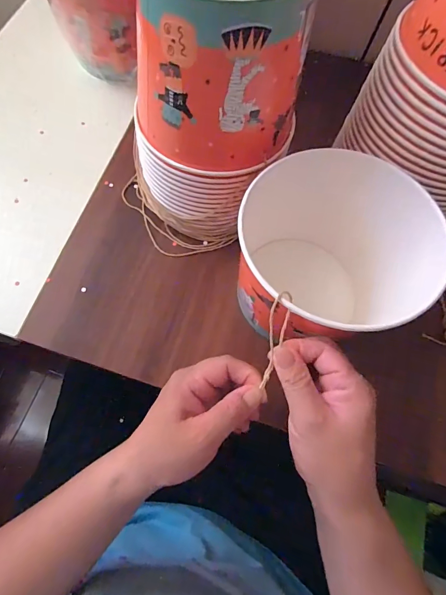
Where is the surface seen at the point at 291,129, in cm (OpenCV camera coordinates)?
(6.4, -16.6, 34.6)

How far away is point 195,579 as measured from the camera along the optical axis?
34.7 centimetres

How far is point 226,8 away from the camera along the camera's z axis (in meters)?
0.214

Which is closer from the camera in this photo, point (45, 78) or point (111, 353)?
point (111, 353)

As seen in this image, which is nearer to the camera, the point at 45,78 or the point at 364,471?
the point at 364,471

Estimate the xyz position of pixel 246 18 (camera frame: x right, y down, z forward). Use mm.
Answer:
(13, -179, 219)

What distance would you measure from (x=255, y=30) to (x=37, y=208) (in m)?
0.327

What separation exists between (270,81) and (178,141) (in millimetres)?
89

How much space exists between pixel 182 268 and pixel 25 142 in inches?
11.69

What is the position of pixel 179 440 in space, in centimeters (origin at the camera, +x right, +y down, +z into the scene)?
(-3.3, 9.9, 24.5)

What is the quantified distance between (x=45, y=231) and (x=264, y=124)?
0.285 m

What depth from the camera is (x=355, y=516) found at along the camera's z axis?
0.248 m

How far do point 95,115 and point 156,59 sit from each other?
0.933 feet

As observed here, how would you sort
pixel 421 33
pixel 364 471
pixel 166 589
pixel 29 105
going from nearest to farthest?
pixel 364 471 → pixel 421 33 → pixel 166 589 → pixel 29 105

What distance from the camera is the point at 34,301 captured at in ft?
1.212

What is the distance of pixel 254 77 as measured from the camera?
25.1 centimetres

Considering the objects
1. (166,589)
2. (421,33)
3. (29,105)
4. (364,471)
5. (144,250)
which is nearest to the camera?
(364,471)

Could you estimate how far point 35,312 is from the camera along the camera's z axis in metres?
0.364

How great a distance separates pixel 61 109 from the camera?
0.485 metres

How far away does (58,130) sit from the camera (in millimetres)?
471

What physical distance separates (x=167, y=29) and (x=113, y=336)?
27.5 centimetres

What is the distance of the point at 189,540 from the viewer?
39.4cm

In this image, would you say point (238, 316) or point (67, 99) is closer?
point (238, 316)
